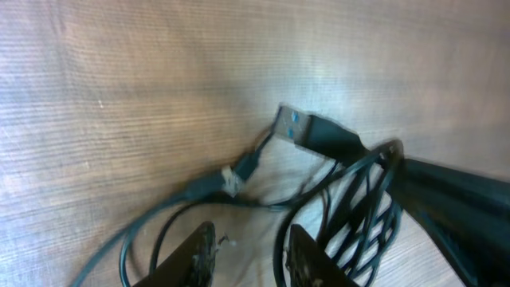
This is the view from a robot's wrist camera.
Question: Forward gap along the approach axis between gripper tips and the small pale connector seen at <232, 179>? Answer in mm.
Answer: 78 mm

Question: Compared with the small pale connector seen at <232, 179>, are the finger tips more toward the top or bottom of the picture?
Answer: bottom

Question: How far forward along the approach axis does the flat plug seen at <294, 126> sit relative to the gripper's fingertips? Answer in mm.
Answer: 22 mm

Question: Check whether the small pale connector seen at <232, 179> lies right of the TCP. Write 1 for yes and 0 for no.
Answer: 0

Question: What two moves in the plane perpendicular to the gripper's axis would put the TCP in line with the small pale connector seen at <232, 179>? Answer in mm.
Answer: left 15 mm; down 28 mm

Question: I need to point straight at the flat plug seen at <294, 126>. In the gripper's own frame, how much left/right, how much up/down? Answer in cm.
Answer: right 1.6 cm; up 3.4 cm

